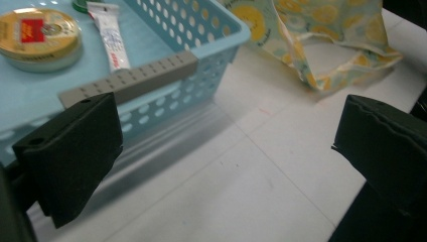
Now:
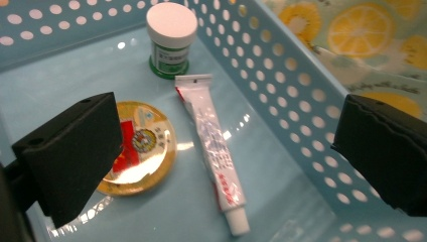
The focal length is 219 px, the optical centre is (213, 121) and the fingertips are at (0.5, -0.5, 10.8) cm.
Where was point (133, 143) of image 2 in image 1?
[41, 30]
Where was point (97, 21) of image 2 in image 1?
out of view
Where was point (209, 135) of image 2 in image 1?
[109, 35]
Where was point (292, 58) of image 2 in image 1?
out of view
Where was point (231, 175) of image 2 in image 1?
[121, 55]
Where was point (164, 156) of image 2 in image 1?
[67, 39]
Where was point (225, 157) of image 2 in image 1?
[118, 46]
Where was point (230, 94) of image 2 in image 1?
[132, 19]
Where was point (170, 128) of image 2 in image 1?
[75, 25]
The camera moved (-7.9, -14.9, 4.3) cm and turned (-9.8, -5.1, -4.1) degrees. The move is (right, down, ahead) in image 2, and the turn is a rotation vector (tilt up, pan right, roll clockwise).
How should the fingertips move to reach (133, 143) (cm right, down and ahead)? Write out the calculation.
Same point in image 1: (41, 30)
Lens distortion: small
With the camera's turn undone = (41, 30) rotated by (9.8, 5.1, 4.1) degrees = (65, -22)
Shift in y = -22 - 143 = -165 px
Pixels from centre = -22 - 121 = -143 px
Depth = (focal length · move down - pixels from centre · move ahead) / shift = (219 · (-14.9) - (-143) · 4.3) / (-165) = (-3263.1 - (-614.9)) / (-165) = -2648.2 / (-165) = 16.0 cm
Right of the camera = (x - centre x) · depth / focal length = (133 - 213) · 16.0 / 219 = -5.8 cm
Down from the camera = (y - centre y) · depth / focal length = (143 - 121) · 16.0 / 219 = 1.6 cm
Offset = (right, down, depth) - fingertips = (-5.8, 1.6, 16.0) - (0.5, -0.5, 10.8) = (-6.3, 2.1, 5.2) cm
Would the fingertips close on that exact spot? no
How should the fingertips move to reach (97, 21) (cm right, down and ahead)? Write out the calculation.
Same point in image 1: out of view, so can't triangulate
Depth by eye ≈ 21.0 cm
Right of the camera ≈ -11.3 cm
Down from the camera ≈ -9.6 cm
Offset = (right, down, depth) - fingertips = (-11.3, -9.6, 21.0) - (0.5, -0.5, 10.8) = (-11.8, -9.1, 10.2) cm
Would the fingertips close on that exact spot? no
